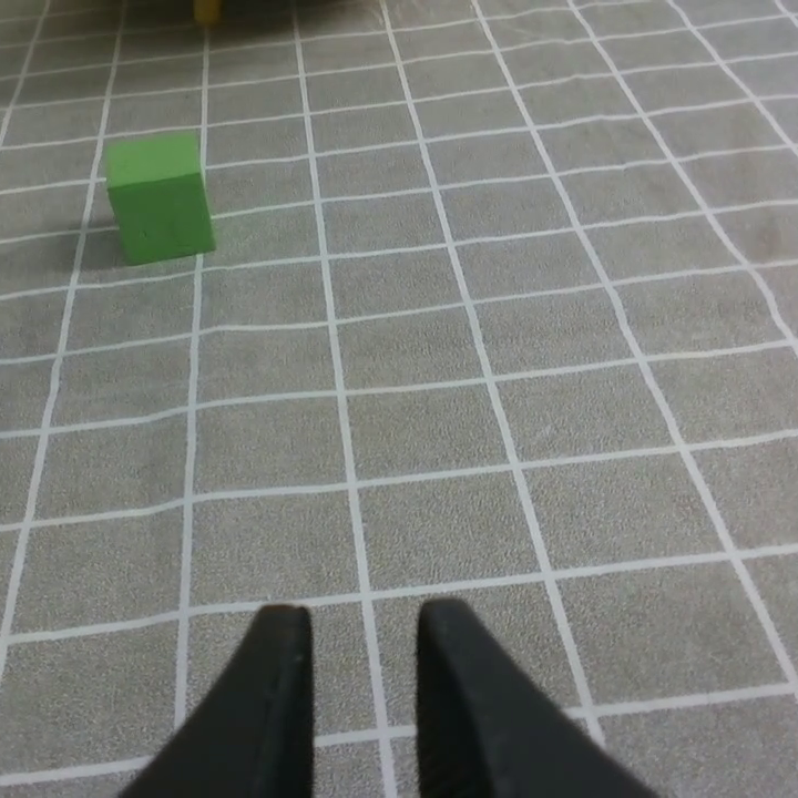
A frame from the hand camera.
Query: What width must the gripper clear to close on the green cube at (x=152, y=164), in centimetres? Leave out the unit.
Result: 4
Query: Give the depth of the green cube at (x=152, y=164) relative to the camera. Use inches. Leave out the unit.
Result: 15
